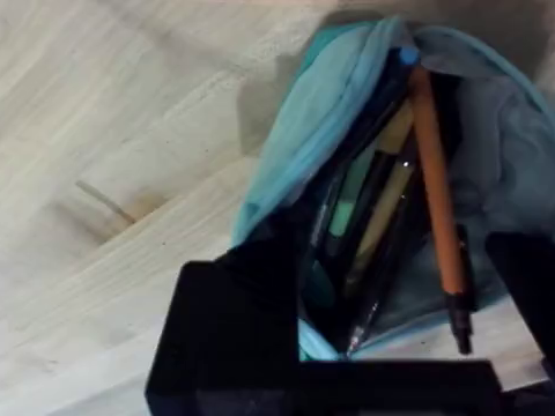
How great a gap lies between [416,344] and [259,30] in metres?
0.294

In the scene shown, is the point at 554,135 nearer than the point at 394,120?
Yes

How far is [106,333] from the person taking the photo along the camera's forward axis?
15.43 inches

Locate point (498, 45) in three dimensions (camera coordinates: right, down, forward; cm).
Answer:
(11.1, -8.1, 20.6)

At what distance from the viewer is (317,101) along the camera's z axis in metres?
0.181

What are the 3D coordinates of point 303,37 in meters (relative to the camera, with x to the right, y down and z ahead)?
(0.013, -0.086, 0.212)

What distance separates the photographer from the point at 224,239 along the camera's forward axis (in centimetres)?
30.6

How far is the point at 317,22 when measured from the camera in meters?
0.207

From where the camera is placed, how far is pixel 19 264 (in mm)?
340

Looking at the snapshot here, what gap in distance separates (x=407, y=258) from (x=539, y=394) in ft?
1.032

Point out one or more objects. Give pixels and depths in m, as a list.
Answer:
- bag [509,173]: 0.187 m
- orange pen [437,184]: 0.186 m

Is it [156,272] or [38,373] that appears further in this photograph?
[38,373]

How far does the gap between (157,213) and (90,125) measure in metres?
0.071

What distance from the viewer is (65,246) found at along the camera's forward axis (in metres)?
0.324

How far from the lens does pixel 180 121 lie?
249 millimetres

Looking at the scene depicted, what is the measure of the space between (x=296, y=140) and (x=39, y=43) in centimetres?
15.0

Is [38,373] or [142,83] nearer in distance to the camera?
[142,83]

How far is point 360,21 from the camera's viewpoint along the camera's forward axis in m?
0.205
